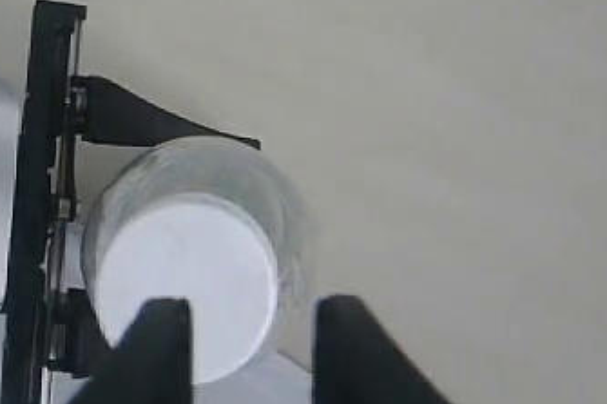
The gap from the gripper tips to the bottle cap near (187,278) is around 0.065 m.
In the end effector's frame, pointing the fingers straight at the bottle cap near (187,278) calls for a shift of 0.013 m to the left and 0.021 m down.
